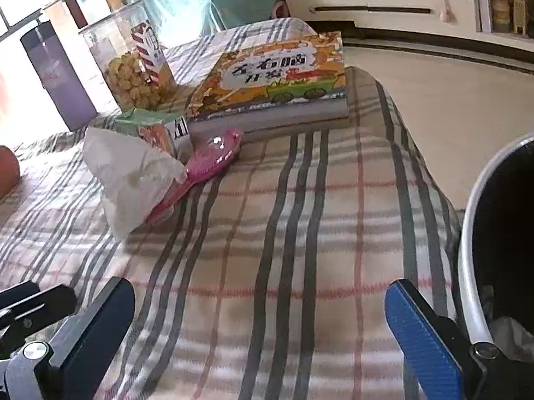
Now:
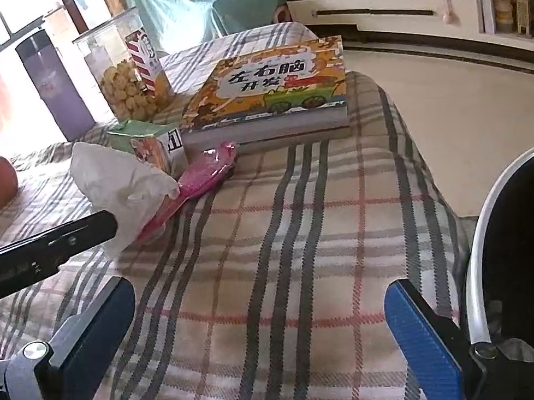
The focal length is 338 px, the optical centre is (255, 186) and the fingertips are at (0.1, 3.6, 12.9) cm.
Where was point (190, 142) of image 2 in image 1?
[195, 130]
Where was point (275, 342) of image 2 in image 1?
[281, 314]
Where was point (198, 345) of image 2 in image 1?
[207, 319]
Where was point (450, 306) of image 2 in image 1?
[444, 278]
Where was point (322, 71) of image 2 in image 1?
[322, 65]
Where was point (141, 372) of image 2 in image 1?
[151, 346]
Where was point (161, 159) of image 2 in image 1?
[168, 146]
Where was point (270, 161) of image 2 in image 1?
[273, 149]
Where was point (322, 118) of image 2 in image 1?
[323, 108]
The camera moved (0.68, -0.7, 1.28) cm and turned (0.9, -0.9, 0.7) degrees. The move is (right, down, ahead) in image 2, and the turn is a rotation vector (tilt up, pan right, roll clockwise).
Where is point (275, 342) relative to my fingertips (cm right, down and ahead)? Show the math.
Same point in image 1: (281, 314)
Lens distortion: too large to triangulate
Depth by eye ≈ 14.2 cm
Right of the camera ≈ 0.9 cm
Down from the camera ≈ 7.1 cm
Offset = (right, down, depth) - fingertips = (0.9, 7.1, 14.2) - (0.1, 3.6, 12.9) = (0.8, 3.5, 1.3) cm
Between the fingers? no
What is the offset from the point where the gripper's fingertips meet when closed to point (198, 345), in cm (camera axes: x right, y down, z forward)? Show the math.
Same point in image 1: (207, 319)
Lens distortion: too large to triangulate
Depth by eye ≈ 15.5 cm
Right of the camera ≈ -2.9 cm
Down from the camera ≈ 8.0 cm
Offset = (right, down, depth) - fingertips = (-2.9, 8.0, 15.5) - (0.1, 3.6, 12.9) = (-3.0, 4.4, 2.6) cm
Between the fingers? no
